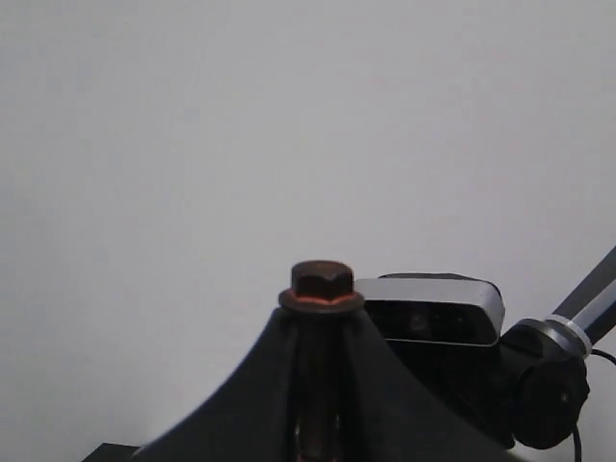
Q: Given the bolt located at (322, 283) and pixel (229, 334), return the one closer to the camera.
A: the bolt located at (322, 283)
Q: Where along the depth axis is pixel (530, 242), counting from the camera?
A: 66.5 centimeters
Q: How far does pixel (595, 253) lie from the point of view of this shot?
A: 65.8 centimeters
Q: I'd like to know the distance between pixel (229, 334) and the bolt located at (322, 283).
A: 66.8 centimeters
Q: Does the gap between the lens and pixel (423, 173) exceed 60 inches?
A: no
